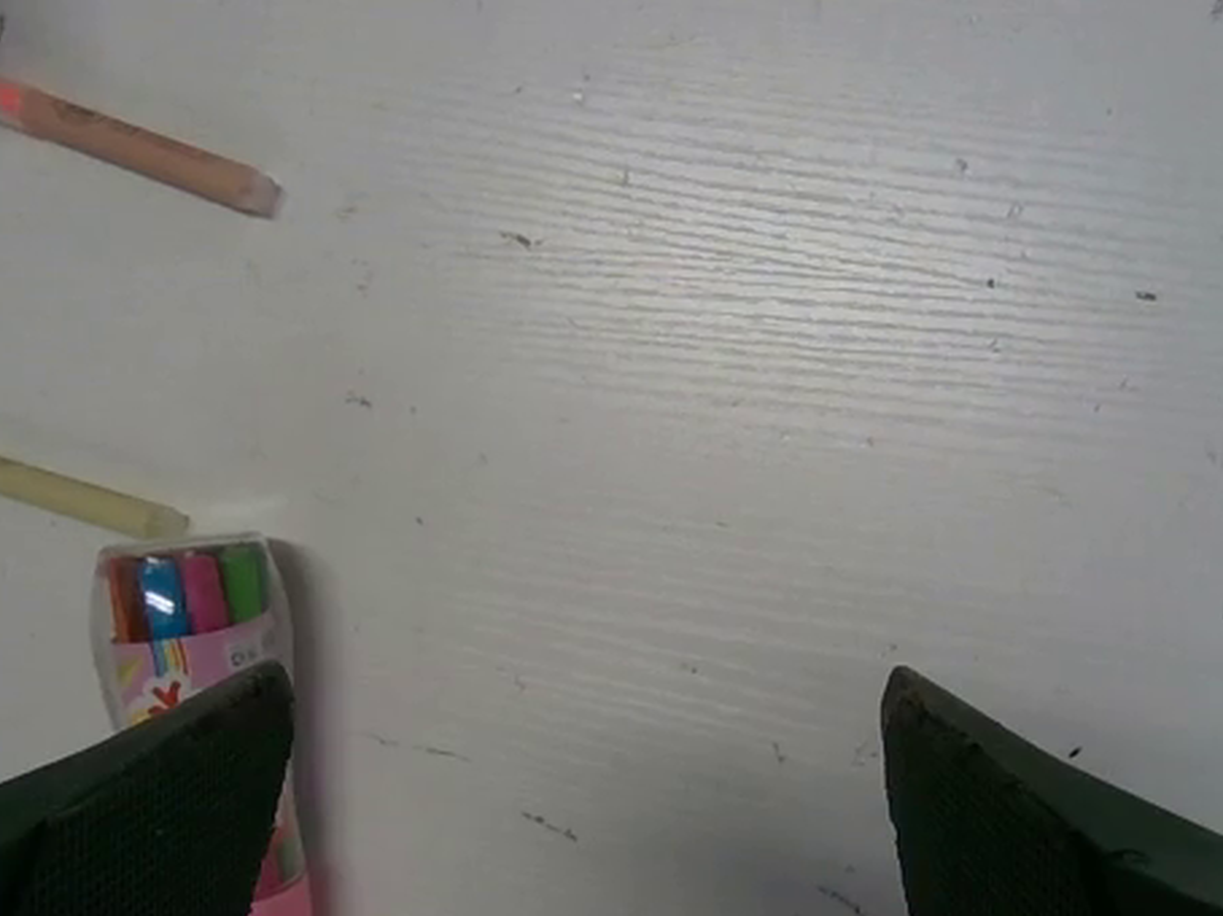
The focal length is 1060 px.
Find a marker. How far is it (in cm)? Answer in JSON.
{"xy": [162, 599], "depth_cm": 25.9}
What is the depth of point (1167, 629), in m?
0.240
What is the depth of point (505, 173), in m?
0.272
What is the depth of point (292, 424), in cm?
29.3
